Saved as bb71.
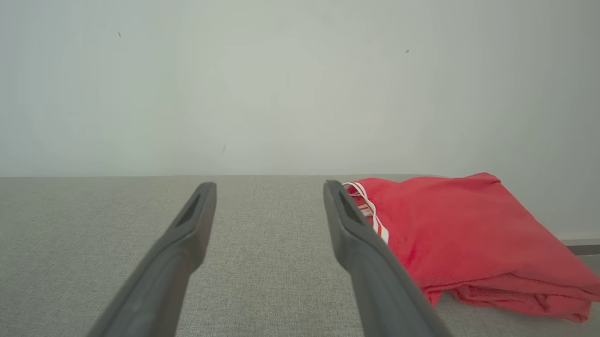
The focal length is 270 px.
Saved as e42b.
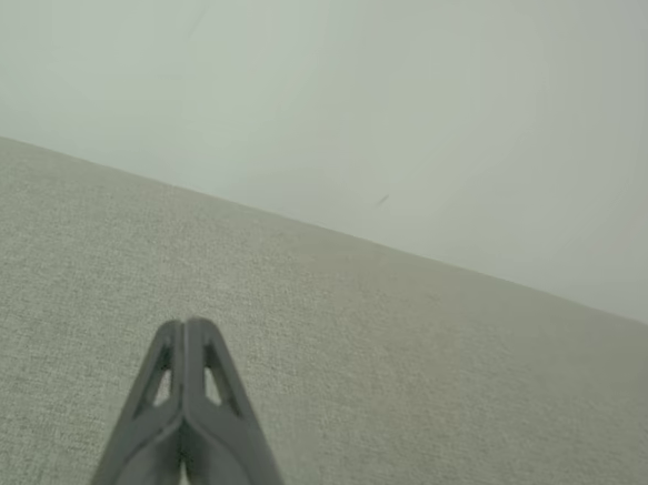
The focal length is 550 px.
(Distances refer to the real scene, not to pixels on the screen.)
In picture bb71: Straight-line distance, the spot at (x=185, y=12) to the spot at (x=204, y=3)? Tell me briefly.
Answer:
Roughly 40 millimeters in a straight line.
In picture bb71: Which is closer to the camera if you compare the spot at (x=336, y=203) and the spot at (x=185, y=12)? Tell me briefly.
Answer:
The closer one is the spot at (x=336, y=203).
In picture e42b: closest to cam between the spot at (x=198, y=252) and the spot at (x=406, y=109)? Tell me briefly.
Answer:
Looks like the spot at (x=198, y=252).
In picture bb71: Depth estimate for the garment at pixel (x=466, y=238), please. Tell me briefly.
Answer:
Depth: 236 millimeters.
